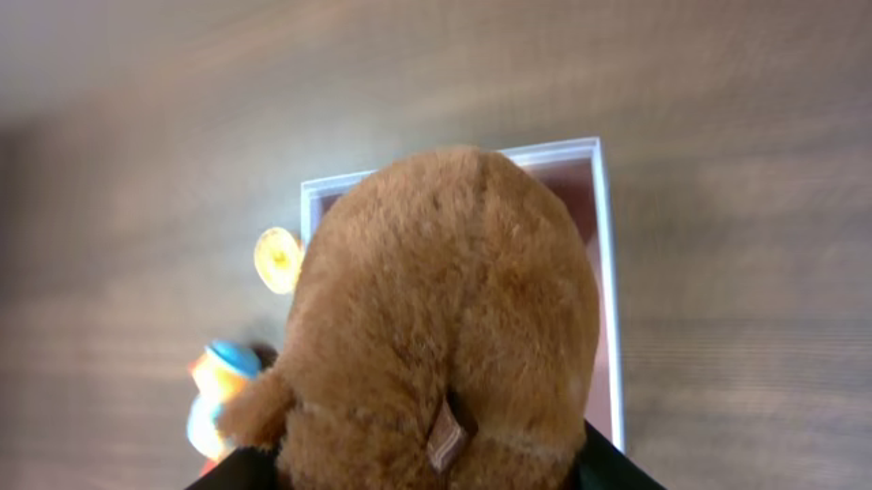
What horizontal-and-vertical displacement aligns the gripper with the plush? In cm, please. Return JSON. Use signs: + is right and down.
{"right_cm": 0.2, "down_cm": -3.0}

